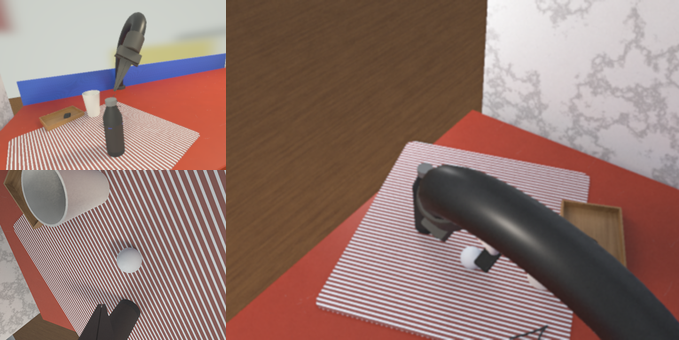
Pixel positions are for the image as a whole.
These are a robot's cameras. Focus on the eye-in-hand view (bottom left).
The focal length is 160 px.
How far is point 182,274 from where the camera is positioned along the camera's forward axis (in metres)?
0.251

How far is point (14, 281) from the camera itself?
595 mm

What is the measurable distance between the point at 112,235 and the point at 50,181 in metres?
0.129

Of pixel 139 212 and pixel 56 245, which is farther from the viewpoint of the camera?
pixel 56 245

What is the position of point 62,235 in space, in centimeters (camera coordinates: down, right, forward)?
(-4.4, -11.5, 36.1)

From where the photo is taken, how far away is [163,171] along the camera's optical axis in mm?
207

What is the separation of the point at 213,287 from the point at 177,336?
0.441 feet

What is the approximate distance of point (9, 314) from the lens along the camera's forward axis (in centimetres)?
58.3

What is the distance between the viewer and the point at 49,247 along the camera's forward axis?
40.4 cm

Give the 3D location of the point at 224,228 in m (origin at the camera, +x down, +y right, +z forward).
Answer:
(-0.033, 0.142, 0.199)

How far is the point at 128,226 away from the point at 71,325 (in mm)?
408

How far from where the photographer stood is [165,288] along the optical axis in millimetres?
278

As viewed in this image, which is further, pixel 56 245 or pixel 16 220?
pixel 16 220

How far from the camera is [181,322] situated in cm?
29.1

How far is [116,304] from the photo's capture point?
0.361m

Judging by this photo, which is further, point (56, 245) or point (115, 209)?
point (56, 245)
